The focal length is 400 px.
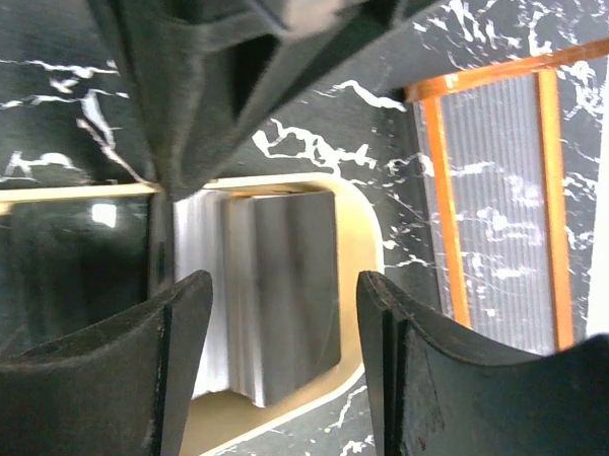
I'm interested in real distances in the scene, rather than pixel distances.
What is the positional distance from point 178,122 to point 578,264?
536mm

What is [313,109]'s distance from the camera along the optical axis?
218 millimetres

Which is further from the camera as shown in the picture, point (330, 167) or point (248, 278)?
point (330, 167)

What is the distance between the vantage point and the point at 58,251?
5.90 inches

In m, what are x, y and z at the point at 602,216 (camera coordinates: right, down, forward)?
(0.386, -0.015, 0.512)

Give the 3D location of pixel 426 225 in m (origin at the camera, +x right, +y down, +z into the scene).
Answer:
(0.087, -0.002, 0.285)

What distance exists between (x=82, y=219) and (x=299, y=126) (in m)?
0.115

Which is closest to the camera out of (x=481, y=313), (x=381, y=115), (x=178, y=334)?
(x=178, y=334)

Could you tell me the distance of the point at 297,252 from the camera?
0.557 feet

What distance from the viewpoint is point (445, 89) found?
0.232 metres

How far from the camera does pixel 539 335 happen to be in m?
0.406

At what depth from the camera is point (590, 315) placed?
51.5 cm

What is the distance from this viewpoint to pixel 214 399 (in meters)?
0.172

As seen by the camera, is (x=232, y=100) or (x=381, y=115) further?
(x=381, y=115)

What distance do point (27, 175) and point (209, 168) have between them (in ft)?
0.235

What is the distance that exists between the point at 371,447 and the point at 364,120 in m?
0.215

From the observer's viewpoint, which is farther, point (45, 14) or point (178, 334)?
point (45, 14)

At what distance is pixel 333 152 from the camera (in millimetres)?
229

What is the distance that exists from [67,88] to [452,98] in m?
0.247

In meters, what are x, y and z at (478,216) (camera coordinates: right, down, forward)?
(0.143, -0.010, 0.326)

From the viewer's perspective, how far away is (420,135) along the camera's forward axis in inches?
10.78

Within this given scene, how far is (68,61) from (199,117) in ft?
0.283

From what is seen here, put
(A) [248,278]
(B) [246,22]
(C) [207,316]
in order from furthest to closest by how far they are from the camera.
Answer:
(A) [248,278], (C) [207,316], (B) [246,22]
